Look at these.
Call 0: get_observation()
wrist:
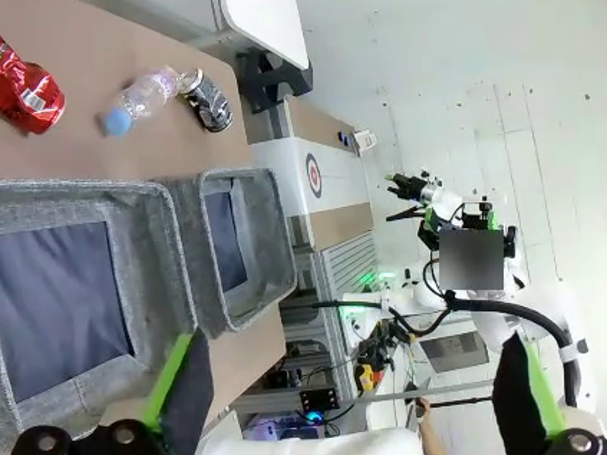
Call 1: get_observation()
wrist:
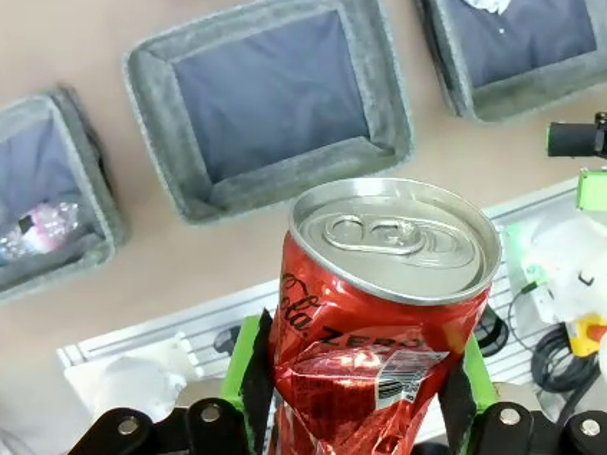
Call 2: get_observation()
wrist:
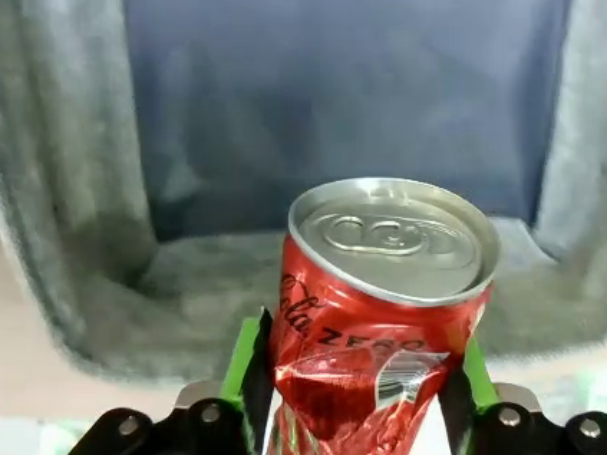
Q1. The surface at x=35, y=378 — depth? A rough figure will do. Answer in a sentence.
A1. It's 1 foot away.

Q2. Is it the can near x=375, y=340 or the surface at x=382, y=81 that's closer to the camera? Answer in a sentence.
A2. It looks like the can near x=375, y=340 is nearer.

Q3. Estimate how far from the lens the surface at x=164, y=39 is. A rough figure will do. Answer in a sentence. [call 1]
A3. The camera is 2 feet from the surface at x=164, y=39.

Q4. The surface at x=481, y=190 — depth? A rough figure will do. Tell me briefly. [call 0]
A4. 11 feet from the camera.

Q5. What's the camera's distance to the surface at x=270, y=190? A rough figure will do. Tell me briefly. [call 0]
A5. 3 feet.

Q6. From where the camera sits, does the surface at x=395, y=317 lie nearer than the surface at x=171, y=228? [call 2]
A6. yep

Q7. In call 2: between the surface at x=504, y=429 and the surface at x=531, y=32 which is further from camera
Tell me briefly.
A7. Farther: the surface at x=531, y=32

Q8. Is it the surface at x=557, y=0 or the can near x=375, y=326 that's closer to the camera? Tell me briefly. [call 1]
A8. The can near x=375, y=326, I think.

